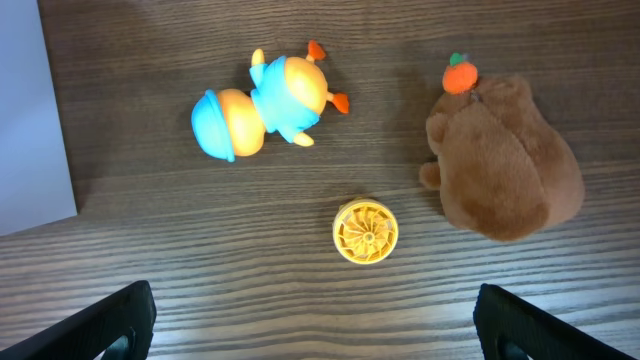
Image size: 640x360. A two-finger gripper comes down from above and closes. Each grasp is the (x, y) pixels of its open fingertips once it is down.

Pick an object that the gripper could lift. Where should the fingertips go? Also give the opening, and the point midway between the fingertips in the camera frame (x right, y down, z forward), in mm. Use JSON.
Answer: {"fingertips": [[230, 73], [337, 113]], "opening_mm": 88, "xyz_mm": [-25, -65, 249]}

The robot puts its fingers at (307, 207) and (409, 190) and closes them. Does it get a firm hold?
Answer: No

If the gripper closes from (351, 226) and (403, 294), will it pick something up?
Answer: No

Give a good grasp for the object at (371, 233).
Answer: [[325, 249], [399, 204]]

